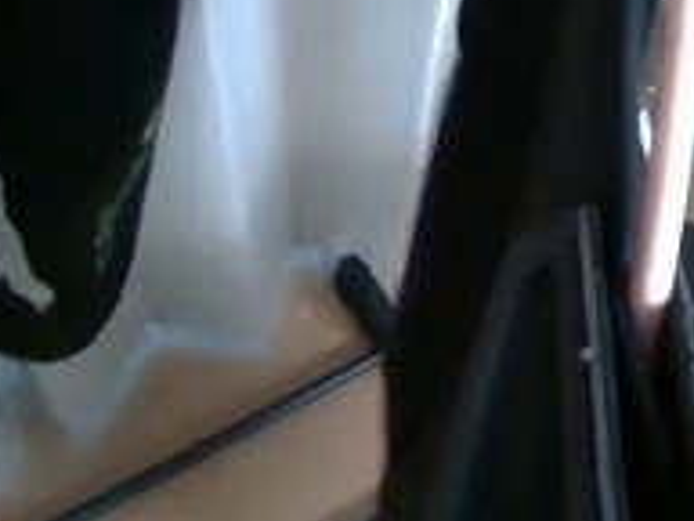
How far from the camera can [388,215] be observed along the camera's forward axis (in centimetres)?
127.4

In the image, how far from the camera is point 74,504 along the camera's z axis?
50.06 inches

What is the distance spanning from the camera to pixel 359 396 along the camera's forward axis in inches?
52.70

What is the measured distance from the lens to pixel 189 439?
1.307m

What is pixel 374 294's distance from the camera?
135.3cm

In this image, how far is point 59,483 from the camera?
128.7 centimetres

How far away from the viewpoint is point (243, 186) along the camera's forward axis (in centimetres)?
102.5

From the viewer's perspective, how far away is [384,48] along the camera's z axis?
0.951 metres

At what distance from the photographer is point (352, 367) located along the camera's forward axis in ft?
4.419
